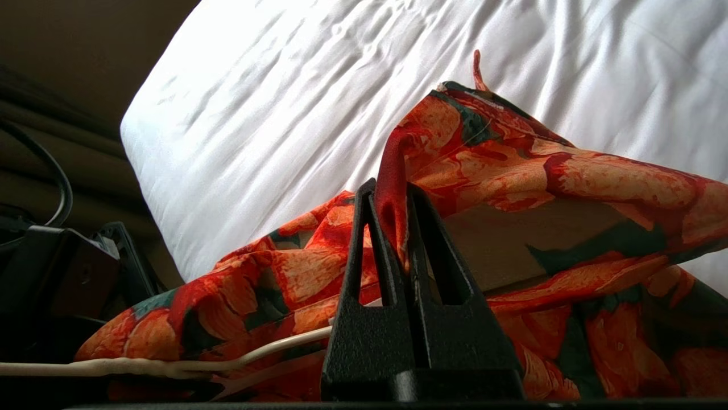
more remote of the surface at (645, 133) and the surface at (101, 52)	the surface at (101, 52)
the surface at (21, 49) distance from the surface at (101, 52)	19 cm
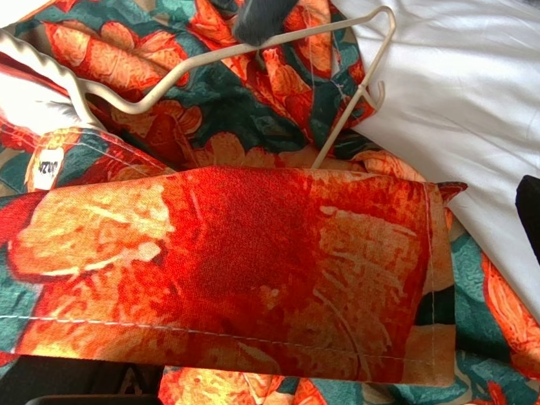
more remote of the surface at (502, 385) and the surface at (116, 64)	the surface at (116, 64)
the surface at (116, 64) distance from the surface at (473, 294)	26 cm
